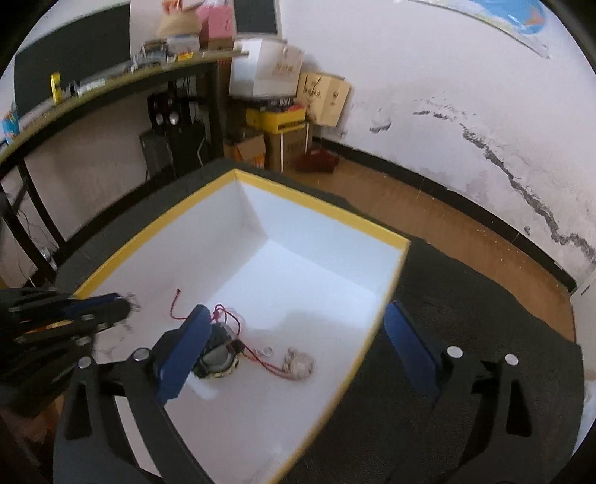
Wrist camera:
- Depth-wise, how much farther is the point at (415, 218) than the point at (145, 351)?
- The gap is 108.4 cm.
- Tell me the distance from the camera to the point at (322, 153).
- Roughly 138.9 cm from the viewpoint.
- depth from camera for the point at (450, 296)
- 28.9 cm or so.
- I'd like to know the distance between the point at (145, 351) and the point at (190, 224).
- I get 22.5 cm.
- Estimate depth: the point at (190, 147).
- Around 89.6 cm.
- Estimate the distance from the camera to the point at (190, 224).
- Estimated at 26.5 cm.
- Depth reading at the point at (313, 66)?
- The point at (313, 66) sits about 122.9 cm away.
